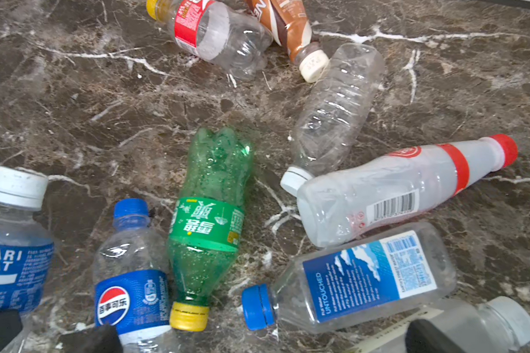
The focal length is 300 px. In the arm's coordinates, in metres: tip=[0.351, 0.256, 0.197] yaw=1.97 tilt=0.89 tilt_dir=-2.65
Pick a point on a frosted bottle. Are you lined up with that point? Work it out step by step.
Frosted bottle: pixel (370, 196)
Where the gripper would land if it went straight down: (281, 319)
Error right in the image ~ 0.074 m
Error up in the image ~ 0.083 m
Image right, in the arm's axes = (cos(yaw), sin(yaw)) = (cos(1.97), sin(1.97)) = (-0.389, 0.921)
Image up, in the arm's axes = (-sin(yaw), cos(yaw)) = (-0.921, -0.389)
Move = error right * image right + error up * image up = 0.074 * (-0.389, 0.921) + 0.083 * (-0.921, -0.389) = (-0.105, 0.036) m
Target = tip + move = (0.351, 0.256) + (-0.105, 0.036) = (0.246, 0.292) m
Length of the move = sqrt((-0.105)**2 + 0.036**2) = 0.111 m
Lined up (within 0.02 m)? 0.111 >= 0.02, so no
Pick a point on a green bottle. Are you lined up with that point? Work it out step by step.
Green bottle: pixel (206, 225)
Where the gripper would land if it went straight down: (281, 319)
Error right in the image ~ -0.057 m
Error up in the image ~ 0.064 m
Image right, in the arm's axes = (cos(yaw), sin(yaw)) = (cos(1.97), sin(1.97)) = (-0.389, 0.921)
Image up, in the arm's axes = (-sin(yaw), cos(yaw)) = (-0.921, -0.389)
Move = error right * image right + error up * image up = -0.057 * (-0.389, 0.921) + 0.064 * (-0.921, -0.389) = (-0.037, -0.077) m
Target = tip + move = (0.351, 0.256) + (-0.037, -0.077) = (0.314, 0.179) m
Length of the move = sqrt((-0.037)**2 + (-0.077)**2) = 0.085 m
Lined up (within 0.02 m)? 0.085 >= 0.02, so no
